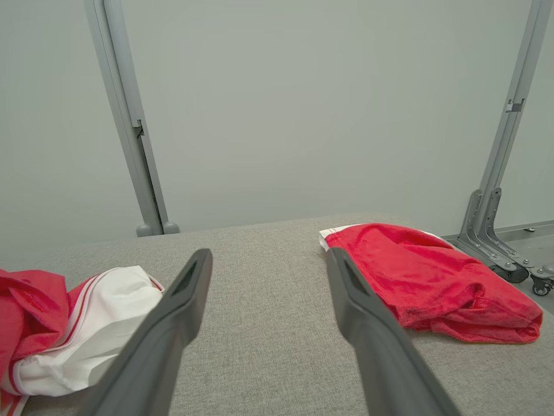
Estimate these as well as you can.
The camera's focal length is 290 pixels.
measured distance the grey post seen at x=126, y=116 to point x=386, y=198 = 72 cm
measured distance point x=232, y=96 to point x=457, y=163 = 68 cm
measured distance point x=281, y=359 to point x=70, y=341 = 15 cm
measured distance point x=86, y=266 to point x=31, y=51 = 51 cm
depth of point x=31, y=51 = 54 cm
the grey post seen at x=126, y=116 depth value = 63 cm
